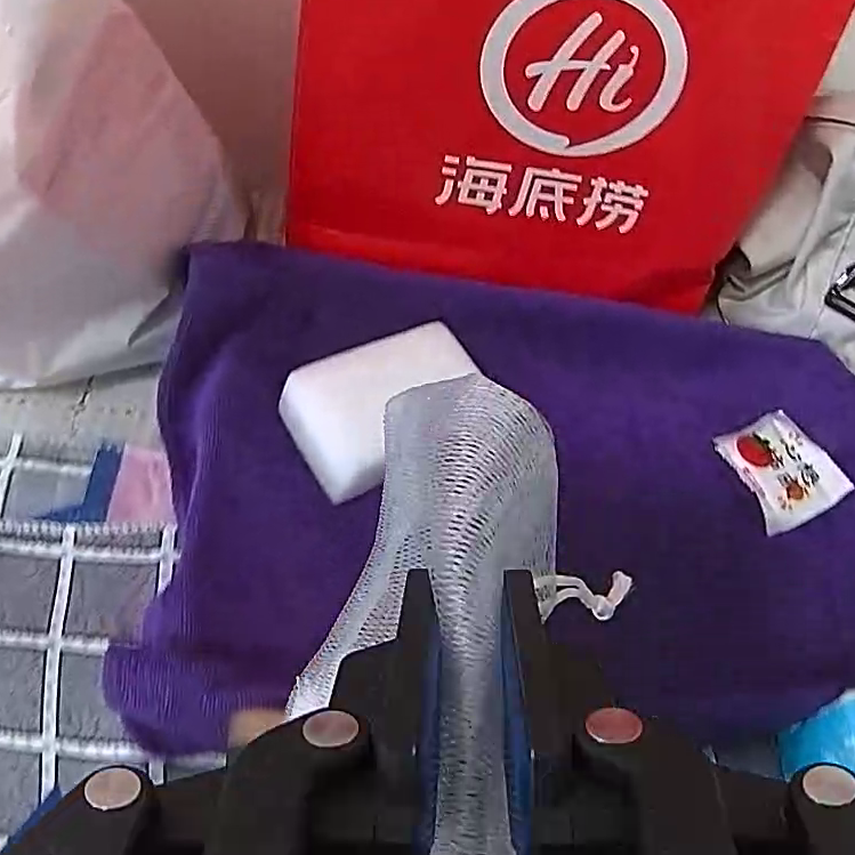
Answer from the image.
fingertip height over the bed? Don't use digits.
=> thirteen centimetres
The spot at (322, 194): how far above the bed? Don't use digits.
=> seven centimetres
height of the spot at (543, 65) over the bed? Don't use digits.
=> fifteen centimetres
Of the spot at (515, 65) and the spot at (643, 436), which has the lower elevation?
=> the spot at (643, 436)
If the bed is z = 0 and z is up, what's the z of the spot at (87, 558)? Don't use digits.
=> zero centimetres
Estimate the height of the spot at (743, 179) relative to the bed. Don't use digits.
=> twelve centimetres
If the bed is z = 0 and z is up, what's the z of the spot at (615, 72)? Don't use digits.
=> fifteen centimetres
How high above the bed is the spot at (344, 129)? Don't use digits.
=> ten centimetres
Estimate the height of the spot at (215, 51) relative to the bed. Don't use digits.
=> nine centimetres
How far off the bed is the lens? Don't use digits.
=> twenty-six centimetres
